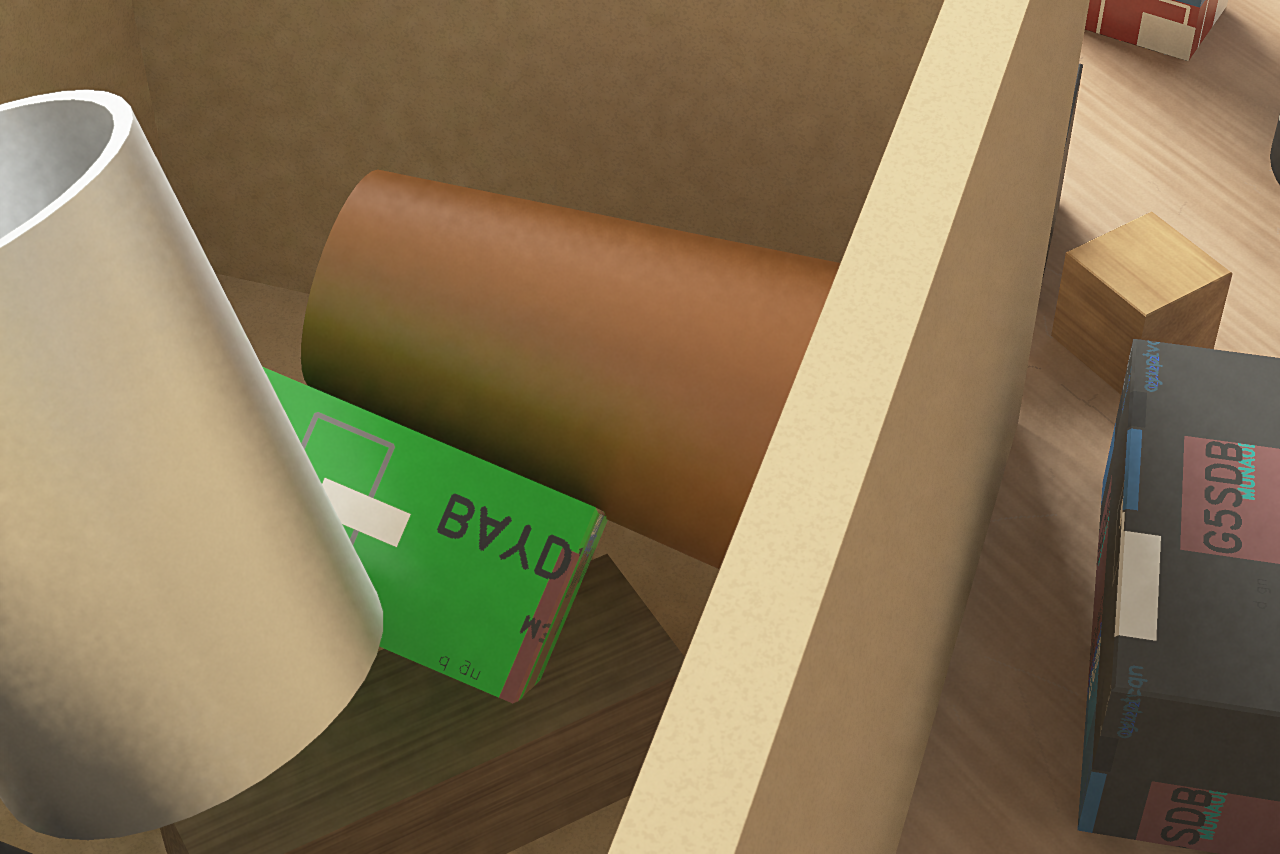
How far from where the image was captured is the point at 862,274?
30.8cm

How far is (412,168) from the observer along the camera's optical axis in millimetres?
585

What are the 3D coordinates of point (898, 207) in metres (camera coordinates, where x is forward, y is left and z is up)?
(0.319, -0.038, 0.032)

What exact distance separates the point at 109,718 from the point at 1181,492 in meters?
0.267

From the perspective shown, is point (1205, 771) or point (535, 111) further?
point (535, 111)

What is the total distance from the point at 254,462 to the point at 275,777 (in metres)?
0.137

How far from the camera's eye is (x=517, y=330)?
0.450 meters

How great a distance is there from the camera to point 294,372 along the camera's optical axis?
1.999ft

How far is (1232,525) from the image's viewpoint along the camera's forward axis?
499 millimetres

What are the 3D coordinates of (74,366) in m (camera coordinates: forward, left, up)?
(0.320, 0.083, 0.009)

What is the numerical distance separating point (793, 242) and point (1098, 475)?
4.17 inches

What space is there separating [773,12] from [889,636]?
0.660 feet

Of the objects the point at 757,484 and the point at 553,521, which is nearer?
the point at 757,484

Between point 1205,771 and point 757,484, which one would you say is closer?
point 757,484

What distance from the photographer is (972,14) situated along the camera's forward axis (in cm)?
35.4

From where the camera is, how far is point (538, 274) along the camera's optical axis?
0.452 meters

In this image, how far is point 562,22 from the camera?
1.758 feet

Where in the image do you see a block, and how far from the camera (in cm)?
(465, 749), 47.1 cm
